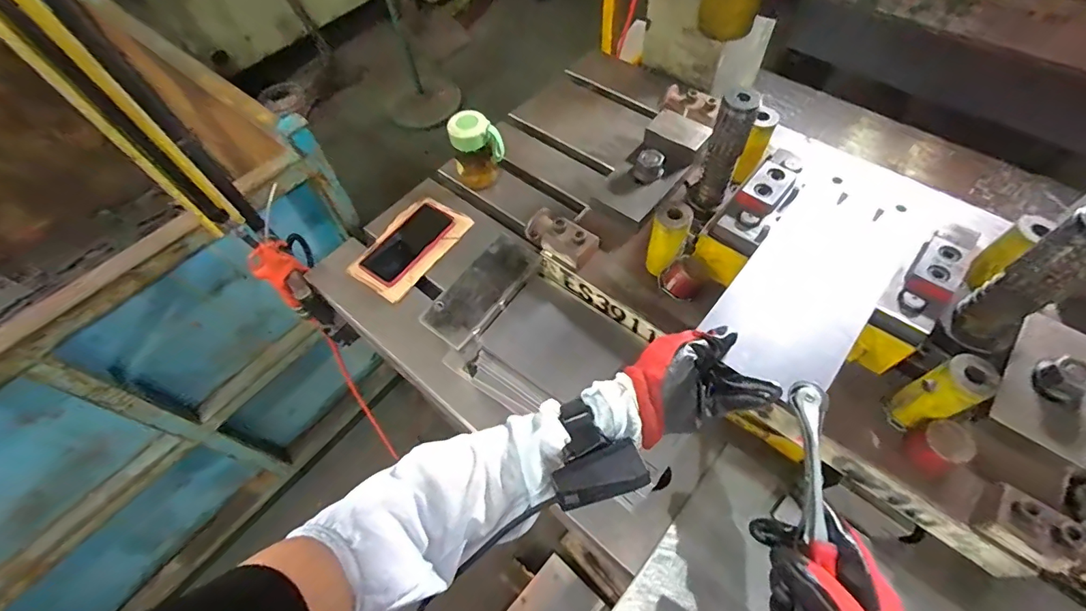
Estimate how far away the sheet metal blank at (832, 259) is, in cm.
49.0
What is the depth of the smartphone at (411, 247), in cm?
79.1
